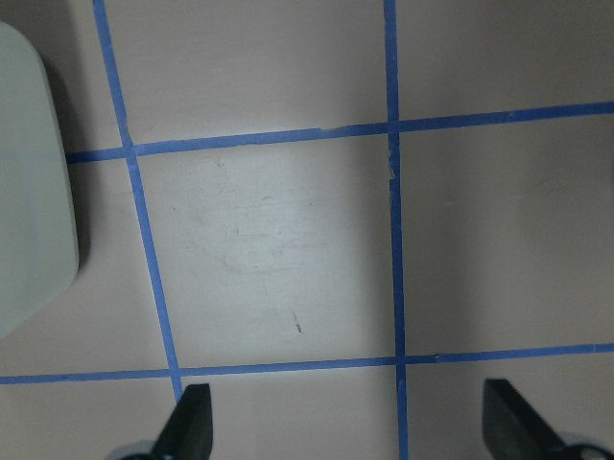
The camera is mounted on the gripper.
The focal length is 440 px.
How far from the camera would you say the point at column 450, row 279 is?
43.6 centimeters
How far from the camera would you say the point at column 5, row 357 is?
48.4 centimeters
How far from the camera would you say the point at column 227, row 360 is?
47.4 centimeters
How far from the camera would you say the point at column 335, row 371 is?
47.3 centimeters
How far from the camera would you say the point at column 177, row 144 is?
40.6 centimeters
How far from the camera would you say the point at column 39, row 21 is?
37.9 centimeters
